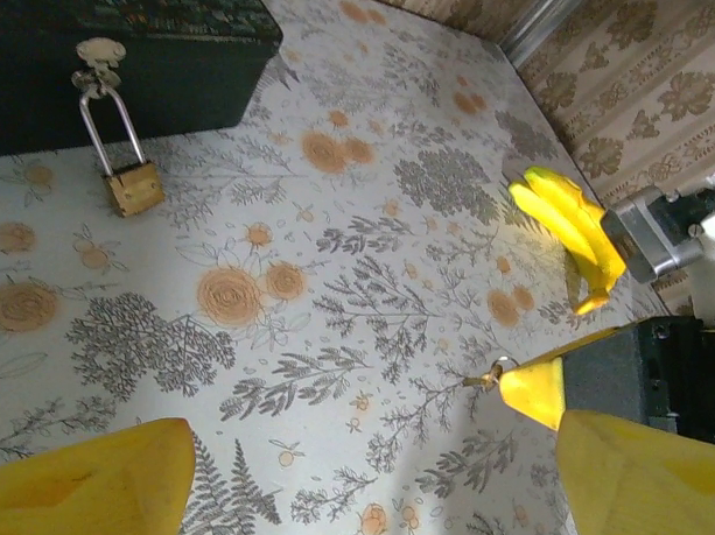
What depth does the camera see point (221, 88) at? Roughly is fine.
Answer:
31 centimeters
What's the depth to point (364, 275)? Roughly is fine.
Answer:
36 centimeters
How much distance separates the camera from point (11, 91)? Roughly is fine.
Answer:
23 centimeters
Can you tell if point (612, 65) is closer to the camera than point (279, 378)?
Answer:
no
Give the depth of point (624, 479) relative to the camera. Roughly is fine.
Answer:
7 centimeters
Where along the depth axis is point (236, 343), counting from the camera? Roughly is fine.
Answer:
28 centimeters
how far away is point (11, 91) from point (624, 479)
Roughly is fine.
Answer:
29 centimeters
